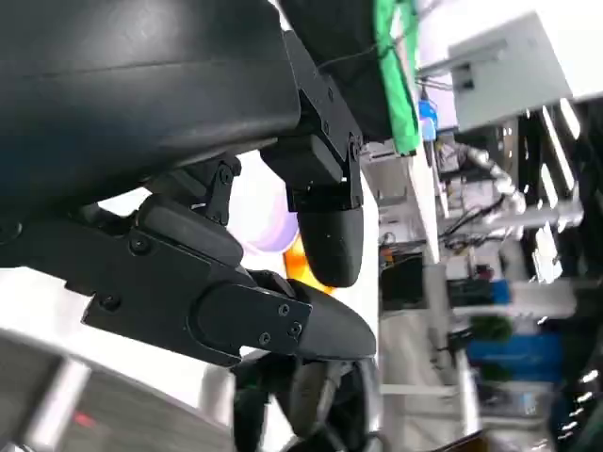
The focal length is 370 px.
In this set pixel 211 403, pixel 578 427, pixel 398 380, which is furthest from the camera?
pixel 578 427

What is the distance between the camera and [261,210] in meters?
0.401

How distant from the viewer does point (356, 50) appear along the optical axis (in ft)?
2.871

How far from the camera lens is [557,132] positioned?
14.604ft

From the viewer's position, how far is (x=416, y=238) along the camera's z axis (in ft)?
8.128

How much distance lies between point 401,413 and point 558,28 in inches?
117.81

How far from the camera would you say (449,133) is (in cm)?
244.8

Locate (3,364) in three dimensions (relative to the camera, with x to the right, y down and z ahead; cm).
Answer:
(-64.9, 29.6, 78.5)

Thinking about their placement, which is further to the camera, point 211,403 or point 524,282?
point 524,282

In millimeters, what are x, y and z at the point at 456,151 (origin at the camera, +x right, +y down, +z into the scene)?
(1017, -521, 2510)

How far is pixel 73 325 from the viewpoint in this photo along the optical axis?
0.645ft

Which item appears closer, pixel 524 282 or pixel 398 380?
pixel 398 380

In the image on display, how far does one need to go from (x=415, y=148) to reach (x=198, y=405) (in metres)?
1.004

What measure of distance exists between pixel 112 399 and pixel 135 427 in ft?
0.403

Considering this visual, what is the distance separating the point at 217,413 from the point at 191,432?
3.810ft

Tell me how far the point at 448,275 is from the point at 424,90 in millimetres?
4350

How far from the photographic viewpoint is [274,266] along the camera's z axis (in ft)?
1.349

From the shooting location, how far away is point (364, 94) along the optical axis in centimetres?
96.9

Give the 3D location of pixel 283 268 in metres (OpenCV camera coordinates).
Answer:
(-0.027, 0.047, 0.426)

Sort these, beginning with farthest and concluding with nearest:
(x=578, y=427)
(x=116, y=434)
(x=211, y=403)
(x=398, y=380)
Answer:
1. (x=578, y=427)
2. (x=398, y=380)
3. (x=116, y=434)
4. (x=211, y=403)

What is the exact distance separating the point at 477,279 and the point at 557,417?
1910 millimetres

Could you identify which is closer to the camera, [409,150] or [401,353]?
[409,150]

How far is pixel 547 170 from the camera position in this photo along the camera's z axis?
15.308 feet
